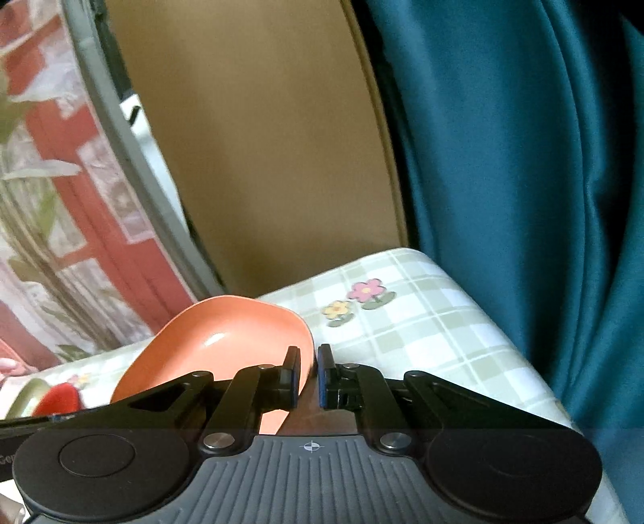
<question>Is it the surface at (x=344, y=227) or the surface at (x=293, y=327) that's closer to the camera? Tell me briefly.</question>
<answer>That would be the surface at (x=293, y=327).</answer>
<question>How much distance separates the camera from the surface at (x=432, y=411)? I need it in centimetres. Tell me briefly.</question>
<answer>Estimated at 6.5 cm.</answer>
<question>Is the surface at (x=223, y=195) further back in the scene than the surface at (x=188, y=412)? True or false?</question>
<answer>true</answer>
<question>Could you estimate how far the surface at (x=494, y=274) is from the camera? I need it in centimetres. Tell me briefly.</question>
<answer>Close to 26.7 cm.</answer>
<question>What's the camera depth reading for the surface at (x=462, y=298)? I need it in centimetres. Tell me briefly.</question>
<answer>27.6 cm.</answer>
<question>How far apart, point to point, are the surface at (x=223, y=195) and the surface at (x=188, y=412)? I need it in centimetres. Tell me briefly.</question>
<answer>Close to 35.4 cm.</answer>
